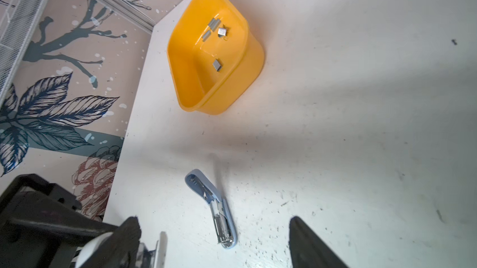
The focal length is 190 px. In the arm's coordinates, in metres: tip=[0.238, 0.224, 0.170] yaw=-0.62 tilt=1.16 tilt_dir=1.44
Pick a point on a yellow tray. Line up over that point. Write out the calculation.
Yellow tray: pixel (187, 77)
Going straight down, the gripper lands at: (325, 222)
Offset right in the picture: about -0.189 m
Offset up in the picture: about 0.255 m
Picture right, in the arm's axes = (cos(yaw), sin(yaw)) = (cos(-0.62), sin(-0.62)) = (0.814, -0.581)
Picture up, in the arm's axes = (-sin(yaw), cos(yaw)) = (0.581, 0.814)
Move = offset right * picture right + offset up * picture up = -0.189 * (0.814, -0.581) + 0.255 * (0.581, 0.814) = (-0.006, 0.317) m
New position = tip + move = (0.238, 0.224) + (-0.006, 0.317) = (0.232, 0.541) m
Length of the move = sqrt((-0.006)^2 + 0.317^2) = 0.317 m
Lined up to begin with (within 0.02 m)? 0.317 >= 0.02, so no
